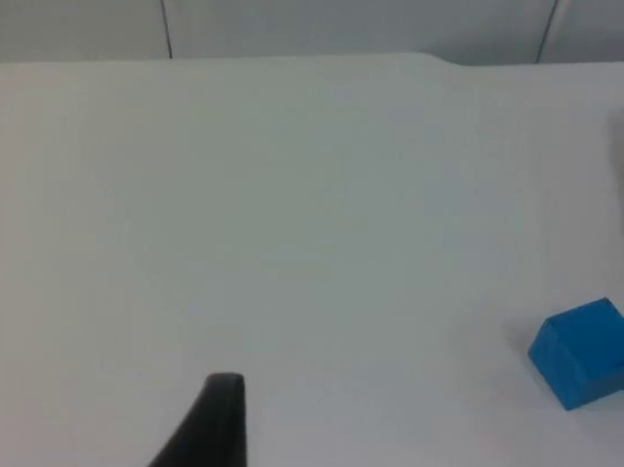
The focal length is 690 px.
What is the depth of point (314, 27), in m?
0.721
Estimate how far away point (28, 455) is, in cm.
47.0
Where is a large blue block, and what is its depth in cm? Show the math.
Position in the image: (581, 353)
Edge pixels: (566, 311), (599, 397)
Span in the image = sqrt((599 - 566)**2 + (397 - 311)**2) = 92 px
True span ~ 6.3 cm
Distance from the camera = focal length * true span / span in the image = 690 * 6.3 / 92 = 47.2 cm
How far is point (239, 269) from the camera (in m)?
0.566
